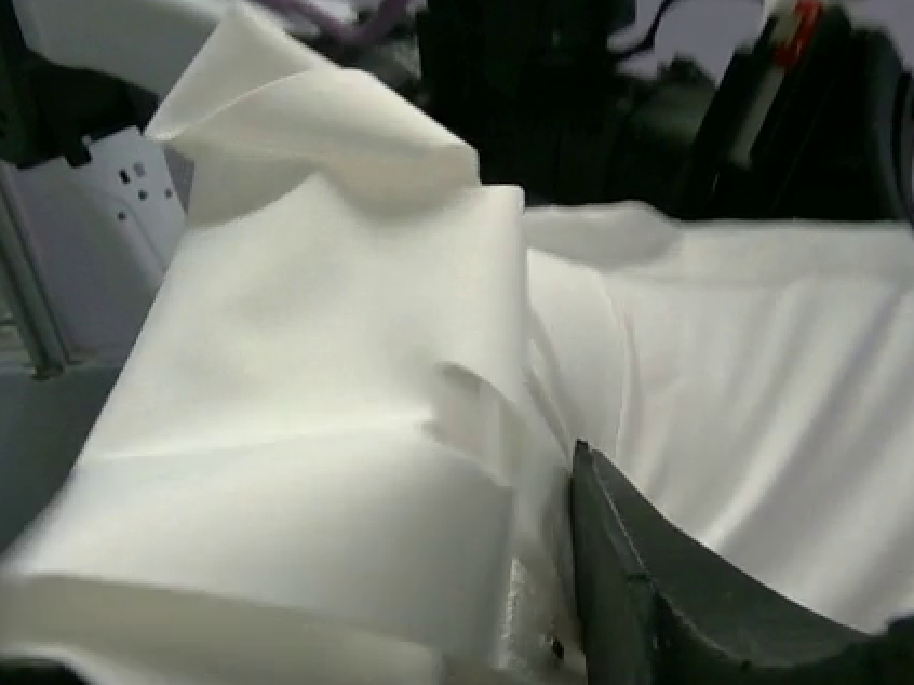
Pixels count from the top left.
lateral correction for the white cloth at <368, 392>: left
